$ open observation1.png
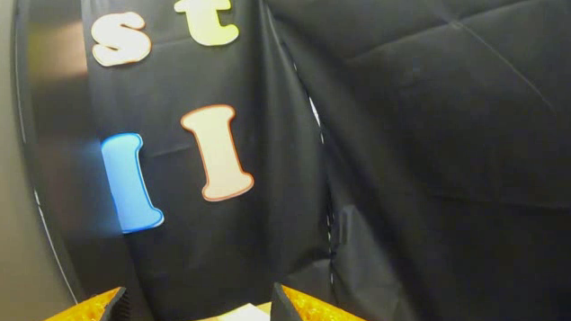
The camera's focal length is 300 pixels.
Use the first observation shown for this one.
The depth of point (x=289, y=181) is 0.925 metres.
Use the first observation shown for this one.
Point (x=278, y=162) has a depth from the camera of 0.931 metres.
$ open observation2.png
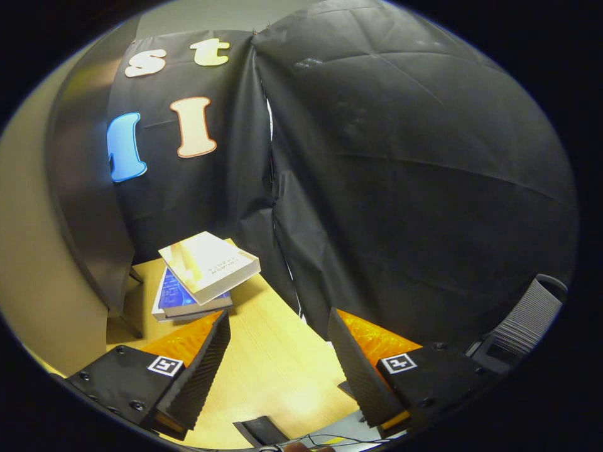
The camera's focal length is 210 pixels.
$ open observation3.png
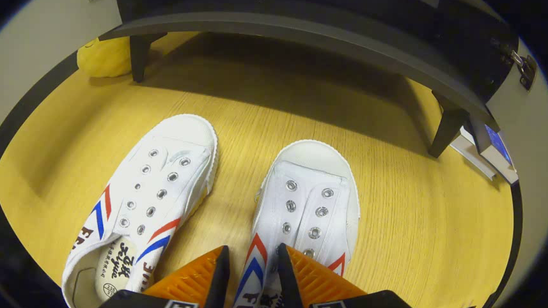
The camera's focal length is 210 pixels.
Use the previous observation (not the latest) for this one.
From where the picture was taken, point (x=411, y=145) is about 0.412 metres away.
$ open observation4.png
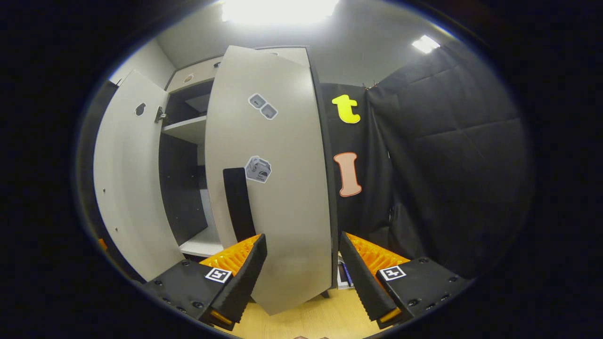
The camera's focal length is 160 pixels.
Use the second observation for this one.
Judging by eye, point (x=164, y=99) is 0.482 metres from the camera.
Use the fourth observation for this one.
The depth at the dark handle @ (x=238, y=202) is 0.238 metres.
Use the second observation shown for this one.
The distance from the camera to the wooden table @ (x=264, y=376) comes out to 0.246 metres.
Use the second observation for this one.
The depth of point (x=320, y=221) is 0.779 metres.
